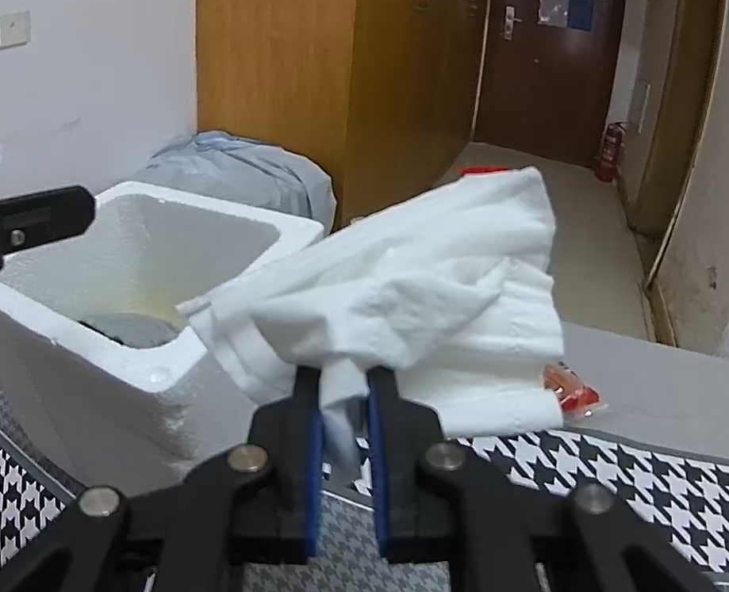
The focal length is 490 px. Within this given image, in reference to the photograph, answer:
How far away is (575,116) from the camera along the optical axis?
3298 millimetres

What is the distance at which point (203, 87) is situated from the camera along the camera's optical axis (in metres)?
1.51

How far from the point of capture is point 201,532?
64 millimetres

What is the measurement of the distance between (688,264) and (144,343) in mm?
1865

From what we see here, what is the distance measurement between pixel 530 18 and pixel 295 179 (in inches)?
109.58

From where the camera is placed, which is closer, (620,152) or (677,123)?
(677,123)

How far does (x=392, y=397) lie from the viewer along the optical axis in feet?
0.34

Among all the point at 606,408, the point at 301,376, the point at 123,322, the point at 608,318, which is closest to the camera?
the point at 301,376

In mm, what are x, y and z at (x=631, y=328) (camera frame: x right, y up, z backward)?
(1086, -159, -1776)

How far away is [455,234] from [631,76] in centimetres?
379.2

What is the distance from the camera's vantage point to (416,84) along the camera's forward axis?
1948mm

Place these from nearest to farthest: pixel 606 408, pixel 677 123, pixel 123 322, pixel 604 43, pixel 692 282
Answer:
1. pixel 123 322
2. pixel 606 408
3. pixel 692 282
4. pixel 677 123
5. pixel 604 43

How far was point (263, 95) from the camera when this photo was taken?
56.99 inches

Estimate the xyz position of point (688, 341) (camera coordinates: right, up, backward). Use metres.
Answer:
(1.103, -0.186, -1.390)

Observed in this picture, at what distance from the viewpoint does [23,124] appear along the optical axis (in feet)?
3.11

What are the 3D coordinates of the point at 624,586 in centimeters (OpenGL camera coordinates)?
(3.7, -4.3, -5.3)

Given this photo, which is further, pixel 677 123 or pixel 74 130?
pixel 677 123

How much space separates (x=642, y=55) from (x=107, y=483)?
12.234 ft

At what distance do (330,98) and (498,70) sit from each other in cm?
255.1

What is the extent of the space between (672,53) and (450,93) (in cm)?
133.2

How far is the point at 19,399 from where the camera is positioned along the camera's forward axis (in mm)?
256

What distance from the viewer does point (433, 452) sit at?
0.08 m

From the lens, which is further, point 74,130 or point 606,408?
point 74,130
